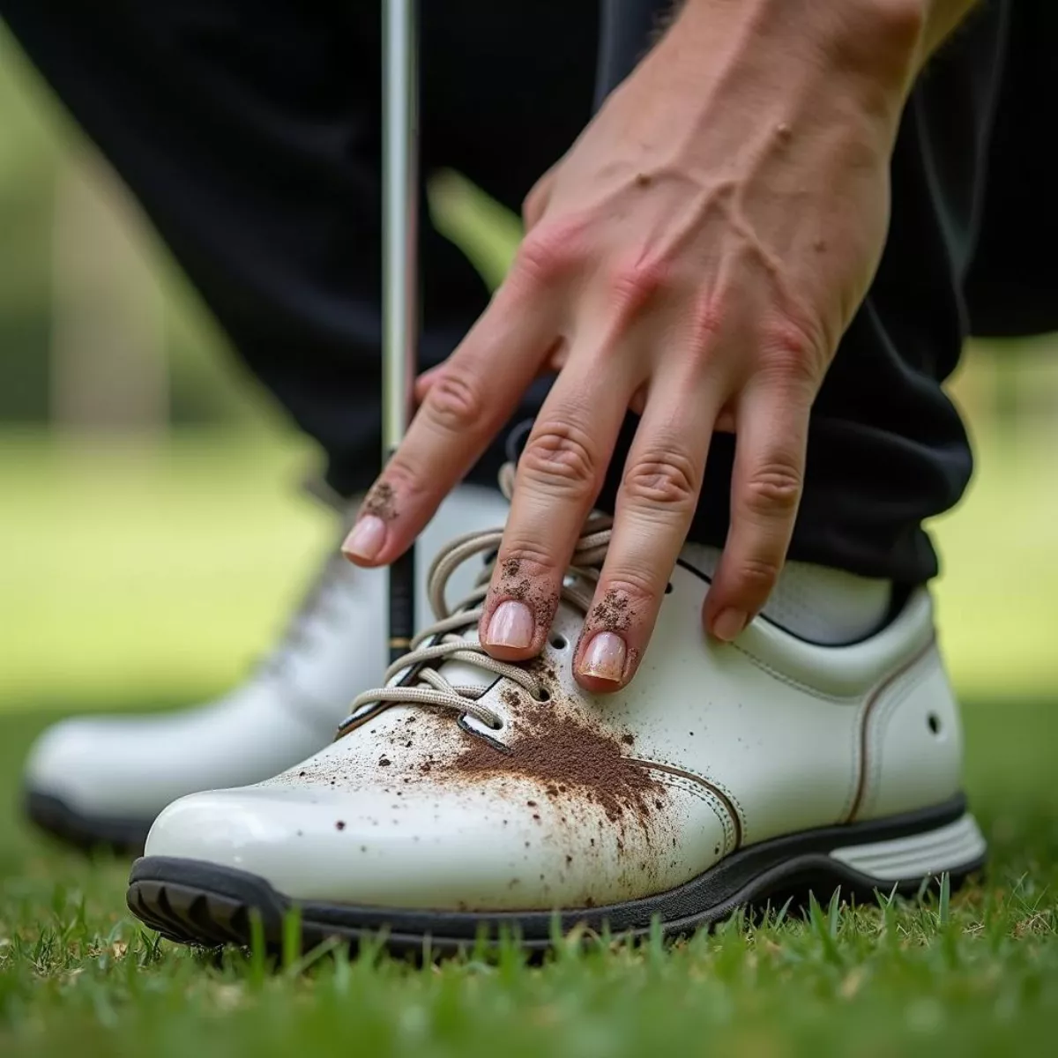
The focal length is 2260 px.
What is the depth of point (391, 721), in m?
0.782
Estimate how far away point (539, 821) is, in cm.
74.4
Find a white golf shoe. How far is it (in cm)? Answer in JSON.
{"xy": [585, 787], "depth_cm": 76.5}
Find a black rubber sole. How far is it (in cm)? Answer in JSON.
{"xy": [678, 911], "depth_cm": 77.6}
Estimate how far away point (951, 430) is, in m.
0.901
